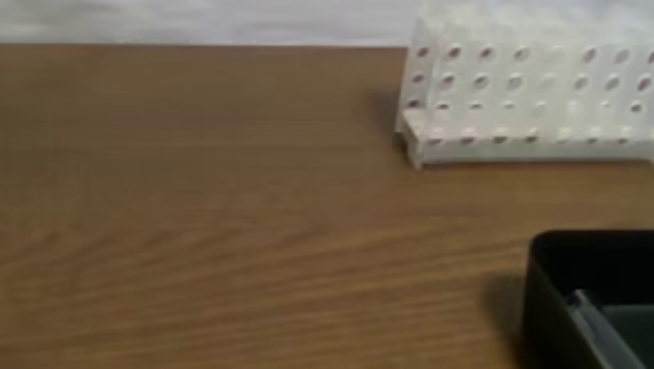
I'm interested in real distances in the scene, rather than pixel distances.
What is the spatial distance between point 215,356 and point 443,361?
0.104 m

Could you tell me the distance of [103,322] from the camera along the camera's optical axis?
339mm

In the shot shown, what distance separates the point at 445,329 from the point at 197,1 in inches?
14.15

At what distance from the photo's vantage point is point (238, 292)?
1.206 ft

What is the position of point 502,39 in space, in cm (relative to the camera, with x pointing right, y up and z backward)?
(10.5, 8.8, -46.0)

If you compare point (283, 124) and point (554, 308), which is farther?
point (283, 124)

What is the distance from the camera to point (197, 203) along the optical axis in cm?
42.5

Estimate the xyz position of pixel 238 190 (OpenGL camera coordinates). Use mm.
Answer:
(-54, -3, -442)

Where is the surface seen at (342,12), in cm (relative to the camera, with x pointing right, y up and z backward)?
(1.2, 14.6, -62.7)

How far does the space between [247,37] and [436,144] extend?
21.9cm

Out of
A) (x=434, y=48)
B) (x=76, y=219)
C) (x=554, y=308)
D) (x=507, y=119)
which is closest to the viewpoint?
(x=554, y=308)

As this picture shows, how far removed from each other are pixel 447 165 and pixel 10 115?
0.297 m

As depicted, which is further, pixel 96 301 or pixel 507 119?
pixel 507 119

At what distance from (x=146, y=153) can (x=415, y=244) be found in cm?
17.8

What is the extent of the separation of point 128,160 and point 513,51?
0.814 ft

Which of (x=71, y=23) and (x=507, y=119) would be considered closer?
(x=507, y=119)

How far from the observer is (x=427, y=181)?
0.477m

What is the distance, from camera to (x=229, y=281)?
14.70 inches

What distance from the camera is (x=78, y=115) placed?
49.4 cm

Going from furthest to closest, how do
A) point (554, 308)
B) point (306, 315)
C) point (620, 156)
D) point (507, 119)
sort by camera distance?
1. point (620, 156)
2. point (507, 119)
3. point (306, 315)
4. point (554, 308)

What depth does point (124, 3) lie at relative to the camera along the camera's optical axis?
0.586 m

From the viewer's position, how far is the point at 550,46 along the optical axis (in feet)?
1.535

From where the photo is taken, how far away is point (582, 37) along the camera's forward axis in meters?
0.473
